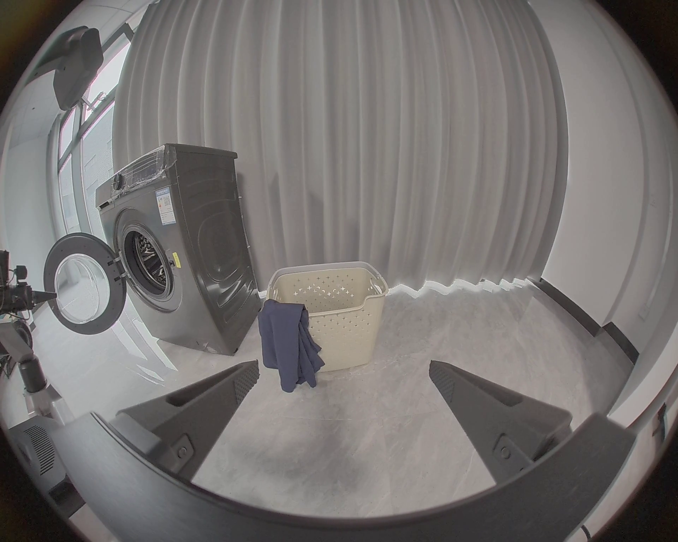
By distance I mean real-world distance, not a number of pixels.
- est. distance the spot at pixel [452, 307] to the spot at pixel [500, 221]: 650mm.
- camera range to the spot at pixel [500, 221]: 921mm.
- depth of the spot at pixel [285, 352]: 500mm.
- dist the spot at pixel [285, 352] to the spot at pixel [344, 290]: 369mm.
- lens-to-spot at pixel [320, 156] distance: 812mm.
- depth to the spot at pixel [344, 290]: 783mm.
